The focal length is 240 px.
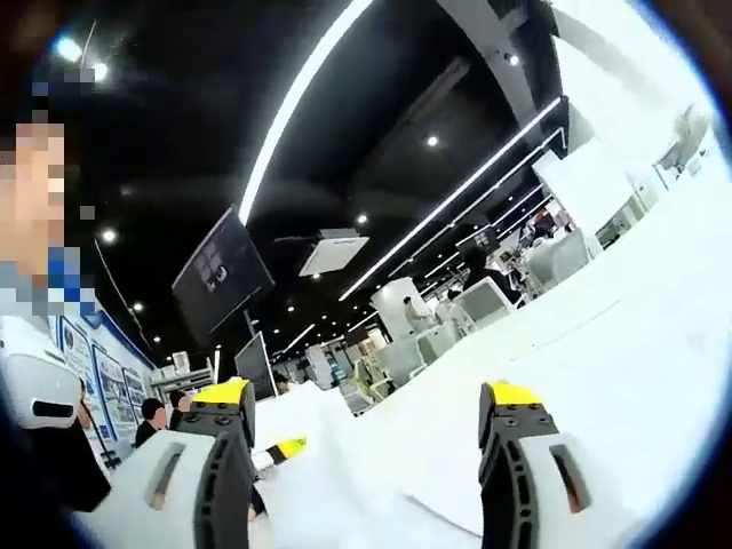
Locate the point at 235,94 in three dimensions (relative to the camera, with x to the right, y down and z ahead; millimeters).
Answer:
(-1116, -1562, 1362)

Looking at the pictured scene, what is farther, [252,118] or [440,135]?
[440,135]

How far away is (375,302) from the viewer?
595.5 centimetres

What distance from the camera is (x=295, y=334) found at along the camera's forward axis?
550.8 centimetres

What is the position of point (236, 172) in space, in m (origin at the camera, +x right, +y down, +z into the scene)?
(-1.343, -1.094, 2.048)

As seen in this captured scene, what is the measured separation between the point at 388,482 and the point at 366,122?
2.816 m

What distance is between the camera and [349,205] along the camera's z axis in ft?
11.030

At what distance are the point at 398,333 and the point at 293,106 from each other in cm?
526.9

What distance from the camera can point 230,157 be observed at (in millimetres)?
1871

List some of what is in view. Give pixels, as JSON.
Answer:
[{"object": "white printing paper sheets", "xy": [595, 378]}]

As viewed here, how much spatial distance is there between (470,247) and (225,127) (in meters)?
3.021

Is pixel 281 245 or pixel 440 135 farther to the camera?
pixel 281 245

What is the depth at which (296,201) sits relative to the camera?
9.371 ft

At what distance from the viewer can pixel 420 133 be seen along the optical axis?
8.664 ft

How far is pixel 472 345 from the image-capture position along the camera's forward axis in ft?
2.737

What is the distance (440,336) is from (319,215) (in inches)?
101.46

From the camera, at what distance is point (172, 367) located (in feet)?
10.803

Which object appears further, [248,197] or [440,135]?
[440,135]
